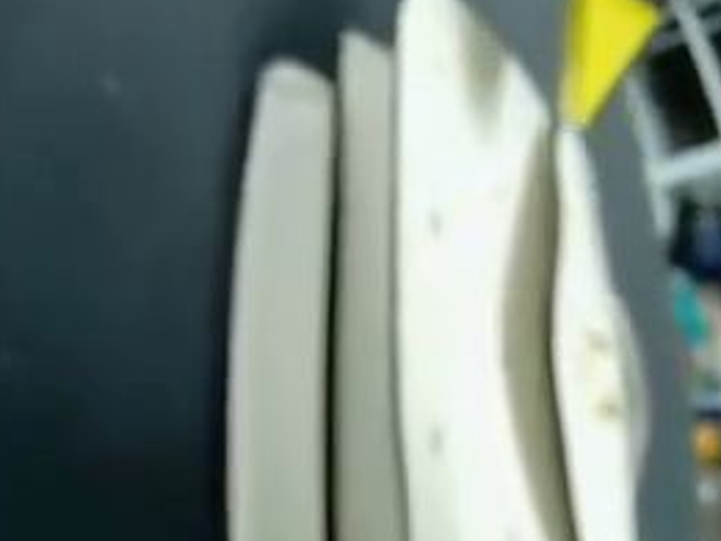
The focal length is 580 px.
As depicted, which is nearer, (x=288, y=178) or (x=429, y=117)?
(x=429, y=117)

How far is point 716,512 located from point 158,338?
3955mm

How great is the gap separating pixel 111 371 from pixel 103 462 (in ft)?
0.067

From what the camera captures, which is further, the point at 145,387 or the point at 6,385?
the point at 145,387

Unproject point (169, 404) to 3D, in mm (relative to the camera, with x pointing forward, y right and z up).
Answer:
(132, -46, -30)

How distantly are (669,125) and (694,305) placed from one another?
5.403 ft

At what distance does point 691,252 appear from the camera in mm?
2531

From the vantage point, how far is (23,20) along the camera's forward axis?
12.9 cm

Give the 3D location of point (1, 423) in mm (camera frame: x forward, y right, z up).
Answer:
(103, -75, -27)

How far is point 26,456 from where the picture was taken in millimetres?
104

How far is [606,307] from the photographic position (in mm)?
190

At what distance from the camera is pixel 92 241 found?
0.130m

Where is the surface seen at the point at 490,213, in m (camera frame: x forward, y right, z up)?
(0.150, 0.033, 0.015)

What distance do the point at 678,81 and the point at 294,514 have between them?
12.935 ft

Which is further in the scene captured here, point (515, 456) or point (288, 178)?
point (288, 178)

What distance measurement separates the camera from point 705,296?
2.121m

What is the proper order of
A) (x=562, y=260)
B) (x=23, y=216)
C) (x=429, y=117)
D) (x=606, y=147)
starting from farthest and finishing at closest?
(x=606, y=147), (x=562, y=260), (x=429, y=117), (x=23, y=216)

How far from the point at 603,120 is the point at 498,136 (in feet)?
1.053

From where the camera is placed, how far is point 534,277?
15.9 centimetres

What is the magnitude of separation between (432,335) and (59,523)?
0.293 feet

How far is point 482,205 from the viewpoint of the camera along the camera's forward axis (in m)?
0.148

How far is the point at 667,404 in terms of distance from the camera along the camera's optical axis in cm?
37.8

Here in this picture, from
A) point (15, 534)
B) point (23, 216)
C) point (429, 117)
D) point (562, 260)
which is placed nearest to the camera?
point (15, 534)
